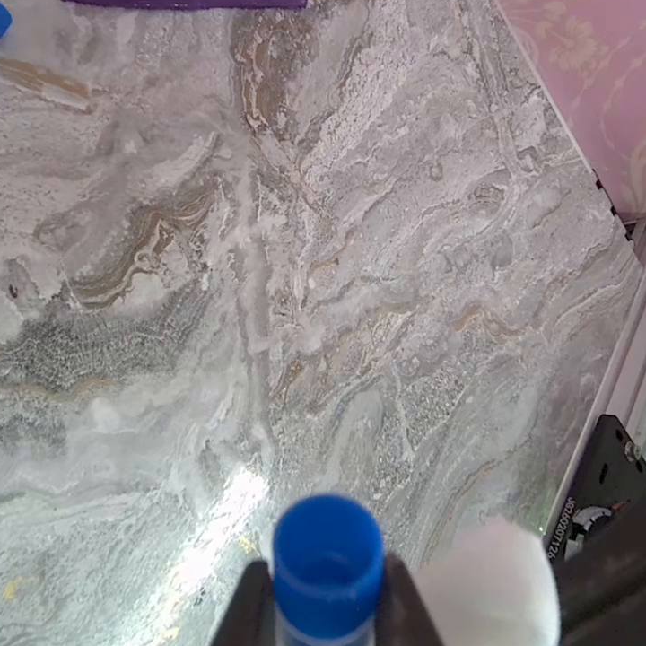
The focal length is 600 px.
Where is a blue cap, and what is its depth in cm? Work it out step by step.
Pixel: (324, 535)
Endpoints: (274, 579), (380, 579)
Apparent size = 380 - 274 = 106 px
True size ≈ 1.5 cm
Depth = focal length · true size / apparent size = 600 · 1.5 / 106 = 8.5 cm
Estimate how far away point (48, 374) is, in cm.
25.1
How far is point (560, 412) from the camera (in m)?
0.45
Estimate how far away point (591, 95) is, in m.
0.56
